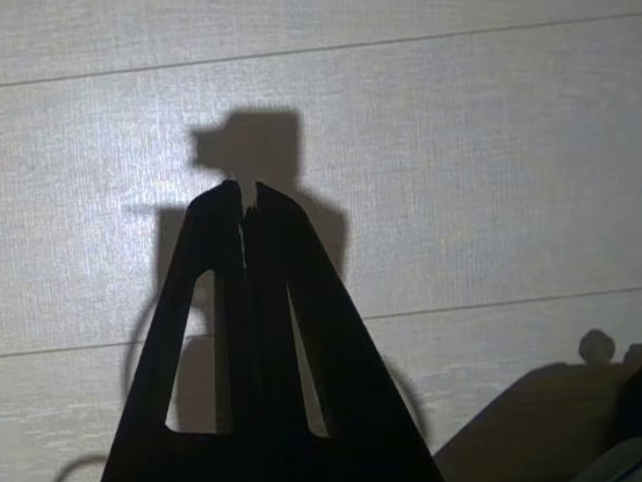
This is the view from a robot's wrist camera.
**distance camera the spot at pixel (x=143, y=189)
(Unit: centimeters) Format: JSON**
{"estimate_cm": 53.8}

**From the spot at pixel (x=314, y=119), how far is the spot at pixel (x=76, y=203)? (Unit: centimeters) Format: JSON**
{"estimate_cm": 18.4}

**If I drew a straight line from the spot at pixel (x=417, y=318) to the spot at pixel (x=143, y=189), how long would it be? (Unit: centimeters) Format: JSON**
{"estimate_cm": 22.3}

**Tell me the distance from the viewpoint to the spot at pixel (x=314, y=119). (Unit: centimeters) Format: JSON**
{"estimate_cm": 55.5}

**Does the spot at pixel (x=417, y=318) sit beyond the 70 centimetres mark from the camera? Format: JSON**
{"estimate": false}

